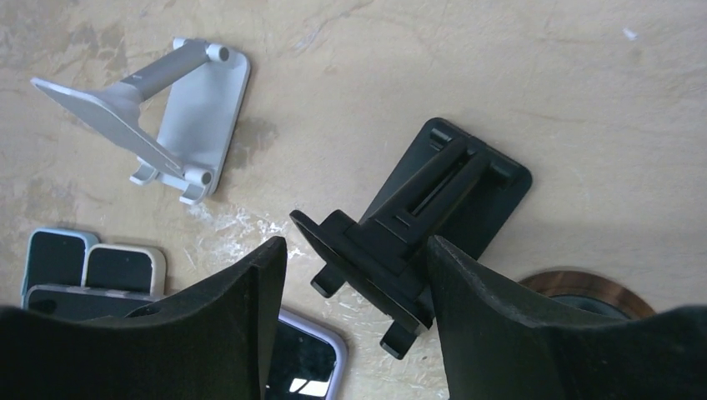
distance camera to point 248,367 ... 9.8 centimeters
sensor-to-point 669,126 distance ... 18.3 centimeters
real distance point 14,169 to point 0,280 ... 11.0 centimeters
